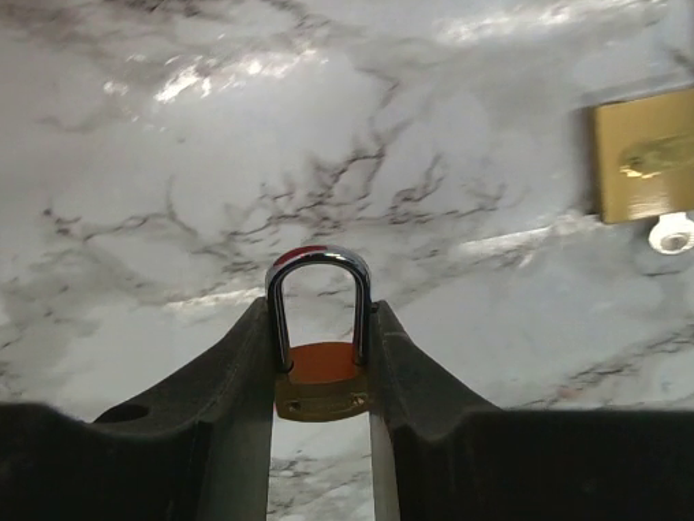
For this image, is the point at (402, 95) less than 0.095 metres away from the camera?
no

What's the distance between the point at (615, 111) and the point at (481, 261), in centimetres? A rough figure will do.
8

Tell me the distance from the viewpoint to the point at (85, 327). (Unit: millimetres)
245

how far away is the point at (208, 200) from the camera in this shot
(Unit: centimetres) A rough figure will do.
23

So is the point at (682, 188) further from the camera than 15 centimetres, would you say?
yes

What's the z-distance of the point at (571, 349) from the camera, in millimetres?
257

